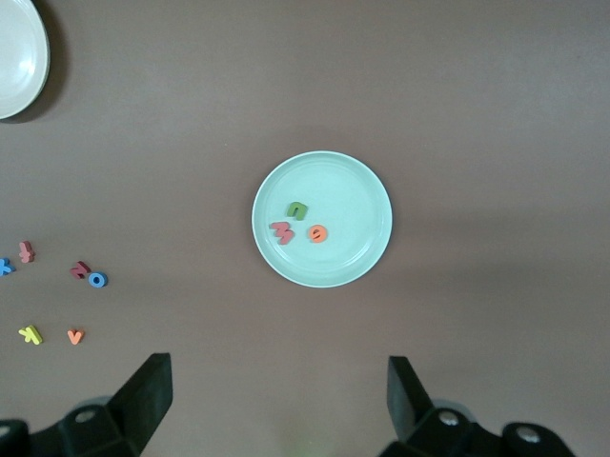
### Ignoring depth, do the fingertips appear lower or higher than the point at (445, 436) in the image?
higher

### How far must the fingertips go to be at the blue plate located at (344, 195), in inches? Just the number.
15.3

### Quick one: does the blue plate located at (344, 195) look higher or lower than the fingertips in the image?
higher

